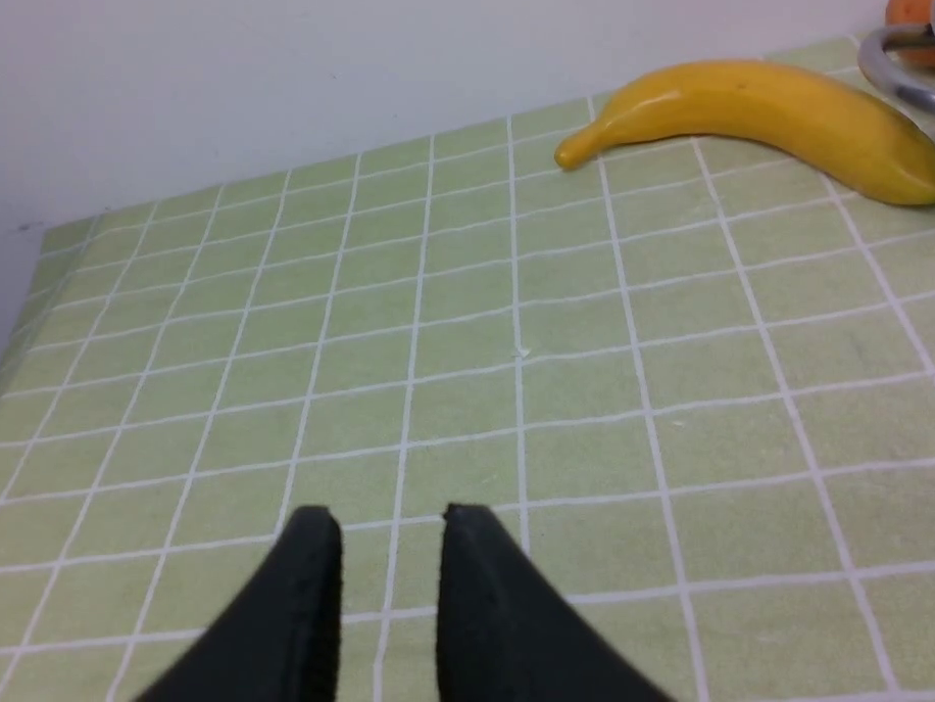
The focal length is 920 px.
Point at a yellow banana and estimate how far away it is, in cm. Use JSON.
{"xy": [777, 105], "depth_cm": 43.0}
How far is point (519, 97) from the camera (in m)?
0.556
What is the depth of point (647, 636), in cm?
26.7
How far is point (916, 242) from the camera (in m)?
0.359
